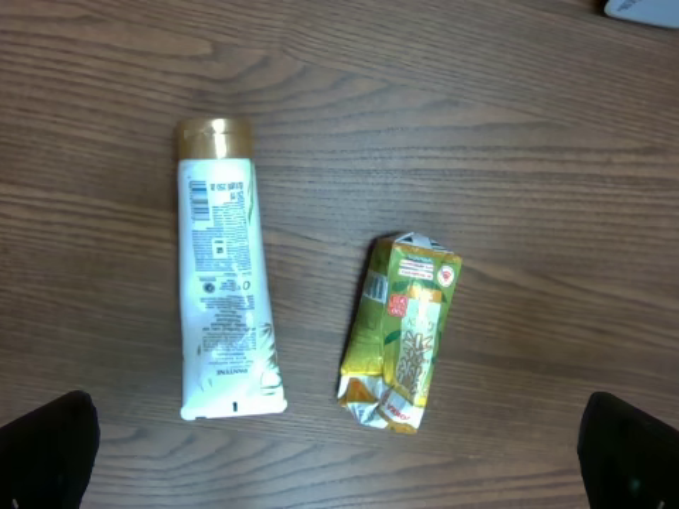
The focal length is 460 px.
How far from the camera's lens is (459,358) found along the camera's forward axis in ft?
1.224

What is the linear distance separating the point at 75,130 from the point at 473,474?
40.5 centimetres

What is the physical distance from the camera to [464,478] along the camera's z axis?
38.4cm

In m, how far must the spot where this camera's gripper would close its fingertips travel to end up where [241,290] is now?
0.221

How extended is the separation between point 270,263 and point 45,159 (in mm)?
170

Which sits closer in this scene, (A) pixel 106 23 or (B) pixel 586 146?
(A) pixel 106 23

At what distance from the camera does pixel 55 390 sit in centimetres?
32.3

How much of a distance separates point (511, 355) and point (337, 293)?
0.156 m

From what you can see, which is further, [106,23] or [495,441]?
[495,441]

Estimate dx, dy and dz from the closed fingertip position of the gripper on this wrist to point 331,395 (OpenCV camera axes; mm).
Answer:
(-3, 76, 263)

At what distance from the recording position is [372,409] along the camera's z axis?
0.333m

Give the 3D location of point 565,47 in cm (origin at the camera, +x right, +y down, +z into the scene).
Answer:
(17.8, -16.4, 36.5)

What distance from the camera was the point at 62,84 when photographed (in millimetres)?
306

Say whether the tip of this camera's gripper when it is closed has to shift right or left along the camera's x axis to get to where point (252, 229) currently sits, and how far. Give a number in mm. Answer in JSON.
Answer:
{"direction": "left", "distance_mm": 54}

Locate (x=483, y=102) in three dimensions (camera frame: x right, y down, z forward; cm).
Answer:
(11.1, -11.8, 35.7)

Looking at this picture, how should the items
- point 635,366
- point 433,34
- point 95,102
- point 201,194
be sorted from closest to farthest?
point 201,194 → point 95,102 → point 433,34 → point 635,366

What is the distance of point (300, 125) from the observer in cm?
33.5

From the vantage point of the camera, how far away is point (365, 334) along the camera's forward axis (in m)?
0.334

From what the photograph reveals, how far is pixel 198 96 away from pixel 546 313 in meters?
0.320

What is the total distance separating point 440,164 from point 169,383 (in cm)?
26.3

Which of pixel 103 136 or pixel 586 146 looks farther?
pixel 586 146

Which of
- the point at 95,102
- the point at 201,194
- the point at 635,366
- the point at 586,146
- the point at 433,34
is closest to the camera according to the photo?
the point at 201,194

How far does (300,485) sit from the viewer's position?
361mm

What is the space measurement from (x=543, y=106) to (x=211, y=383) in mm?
331

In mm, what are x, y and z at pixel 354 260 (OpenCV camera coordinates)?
(11, 5, 351)

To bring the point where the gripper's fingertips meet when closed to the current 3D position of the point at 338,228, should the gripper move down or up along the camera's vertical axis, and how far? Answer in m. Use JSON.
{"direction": "up", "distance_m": 0.054}

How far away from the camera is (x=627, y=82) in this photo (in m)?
0.376
